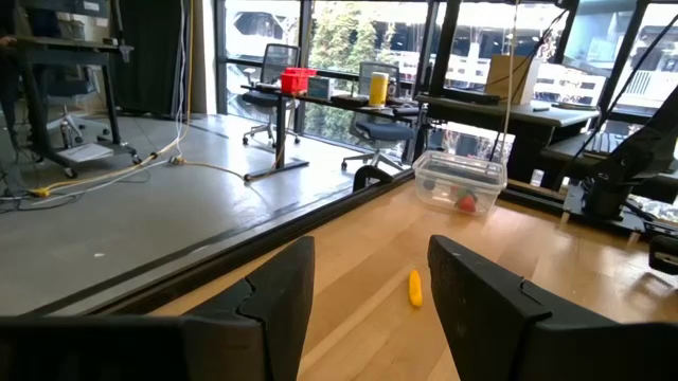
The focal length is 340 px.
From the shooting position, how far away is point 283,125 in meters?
3.082

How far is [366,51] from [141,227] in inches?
105.82

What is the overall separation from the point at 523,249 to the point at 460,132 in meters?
0.714

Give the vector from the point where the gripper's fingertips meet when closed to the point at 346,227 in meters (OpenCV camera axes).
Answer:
(-0.003, 0.032, 0.425)

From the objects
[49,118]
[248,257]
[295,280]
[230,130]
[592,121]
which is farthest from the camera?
[230,130]

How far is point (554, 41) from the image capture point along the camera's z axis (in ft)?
3.548

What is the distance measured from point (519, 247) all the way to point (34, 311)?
177.0 centimetres

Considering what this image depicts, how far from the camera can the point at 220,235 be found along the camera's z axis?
2098 mm

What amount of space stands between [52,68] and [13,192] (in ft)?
4.434

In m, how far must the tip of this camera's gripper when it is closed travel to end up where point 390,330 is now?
0.263

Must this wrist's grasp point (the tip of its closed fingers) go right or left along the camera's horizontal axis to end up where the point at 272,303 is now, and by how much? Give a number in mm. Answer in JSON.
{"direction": "left", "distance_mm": 23}

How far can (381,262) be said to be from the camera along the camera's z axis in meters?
0.454

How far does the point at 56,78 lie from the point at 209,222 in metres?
2.241

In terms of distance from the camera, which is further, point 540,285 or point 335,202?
point 335,202

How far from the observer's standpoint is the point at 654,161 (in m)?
0.566

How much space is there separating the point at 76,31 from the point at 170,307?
3323 millimetres

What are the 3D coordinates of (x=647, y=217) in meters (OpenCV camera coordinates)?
(0.580, 0.044, 0.644)

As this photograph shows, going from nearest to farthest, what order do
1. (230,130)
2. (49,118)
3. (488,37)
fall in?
(488,37) < (49,118) < (230,130)

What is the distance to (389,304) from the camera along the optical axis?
0.379 m

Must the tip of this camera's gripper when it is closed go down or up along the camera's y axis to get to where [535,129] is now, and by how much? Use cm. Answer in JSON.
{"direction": "up", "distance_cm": 19.7}

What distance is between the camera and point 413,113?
81.95 inches

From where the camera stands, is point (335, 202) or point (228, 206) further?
point (228, 206)

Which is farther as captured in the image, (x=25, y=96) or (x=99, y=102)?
(x=99, y=102)

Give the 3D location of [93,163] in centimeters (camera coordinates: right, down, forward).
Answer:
(-214.6, -26.6, 293.3)

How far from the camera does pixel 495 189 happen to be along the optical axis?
0.589 m

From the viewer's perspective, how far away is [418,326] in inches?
13.88

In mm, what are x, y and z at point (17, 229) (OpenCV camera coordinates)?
(-1816, 195, 1898)
